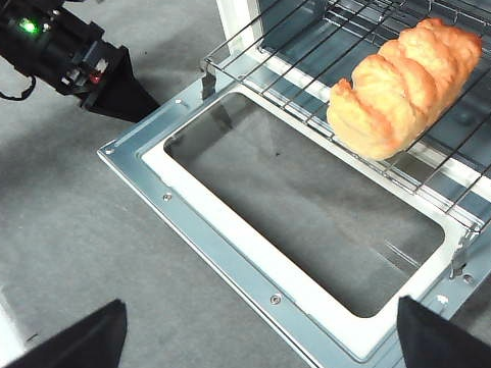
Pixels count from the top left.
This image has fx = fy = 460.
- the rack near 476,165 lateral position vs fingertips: right: 6.1 inches
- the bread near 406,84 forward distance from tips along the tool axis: 7.1 inches
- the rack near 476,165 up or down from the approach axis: down
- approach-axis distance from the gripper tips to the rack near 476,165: 8.6 inches
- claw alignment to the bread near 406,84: right: 3.4 inches, then up: 1.5 inches
